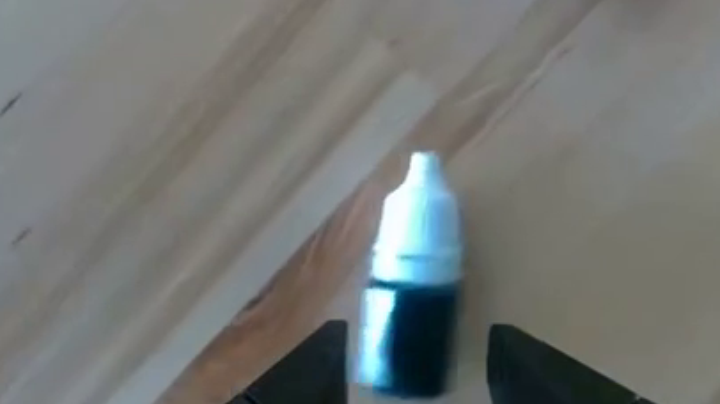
Tell me the distance from the viewpoint to the white cap at <419, 227>.
about 4.4 inches
Which is the far one, point <295, 403> or point <89, 194>?
point <89, 194>
Point <485, 328> is how far from the white cap at <419, 227>?
about 1.3 inches
At what distance from the camera does point <414, 383> appear?
about 4.5 inches
Next, the distance between point <568, 204> and point <295, 403>.
about 3.2 inches
What is the direct line distance between point <89, 194> and point <316, 45>?
about 2.2 inches
How far is point <568, 204> from where the picture was taken?
about 4.9 inches
